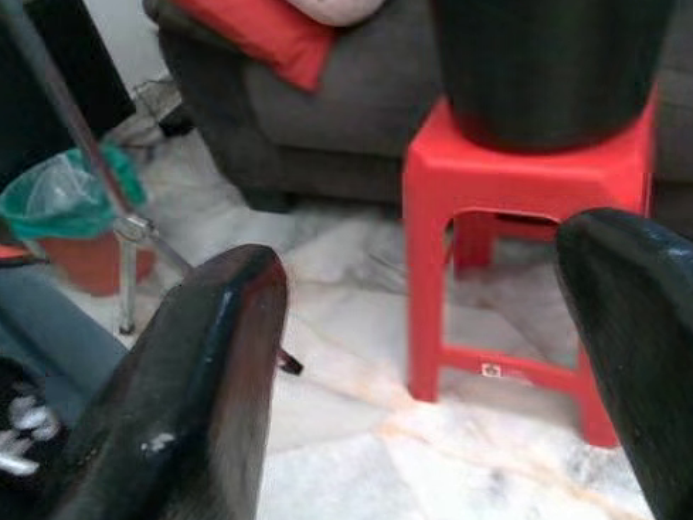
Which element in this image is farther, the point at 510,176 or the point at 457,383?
the point at 457,383

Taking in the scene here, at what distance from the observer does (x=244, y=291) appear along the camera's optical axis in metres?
0.07

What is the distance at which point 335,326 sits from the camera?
1082mm

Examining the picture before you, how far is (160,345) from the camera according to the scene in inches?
2.59

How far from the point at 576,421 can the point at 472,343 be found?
0.22 m

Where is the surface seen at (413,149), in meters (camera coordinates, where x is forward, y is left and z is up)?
(0.694, -0.081, 0.132)

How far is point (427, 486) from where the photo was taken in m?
0.81

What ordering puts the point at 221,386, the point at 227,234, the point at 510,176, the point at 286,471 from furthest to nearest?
1. the point at 227,234
2. the point at 286,471
3. the point at 510,176
4. the point at 221,386

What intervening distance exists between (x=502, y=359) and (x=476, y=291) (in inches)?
11.37

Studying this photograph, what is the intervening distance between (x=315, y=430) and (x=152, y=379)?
89.7cm

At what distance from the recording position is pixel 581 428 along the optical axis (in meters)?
0.82

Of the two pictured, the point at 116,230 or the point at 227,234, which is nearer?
the point at 116,230

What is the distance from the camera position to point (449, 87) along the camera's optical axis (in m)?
0.67

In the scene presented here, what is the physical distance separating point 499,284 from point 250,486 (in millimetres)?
1041

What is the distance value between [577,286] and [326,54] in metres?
1.00

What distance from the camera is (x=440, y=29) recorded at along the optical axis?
0.62m

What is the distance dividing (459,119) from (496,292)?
1.509 feet

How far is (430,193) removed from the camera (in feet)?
2.27

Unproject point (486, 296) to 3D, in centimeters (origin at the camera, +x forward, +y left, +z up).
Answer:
(105.3, -26.1, -6.9)

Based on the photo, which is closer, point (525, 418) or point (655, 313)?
point (655, 313)

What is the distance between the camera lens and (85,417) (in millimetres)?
61

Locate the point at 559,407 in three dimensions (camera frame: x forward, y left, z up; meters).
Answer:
(0.852, -0.323, -0.224)

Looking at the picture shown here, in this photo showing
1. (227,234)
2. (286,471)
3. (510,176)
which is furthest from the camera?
(227,234)
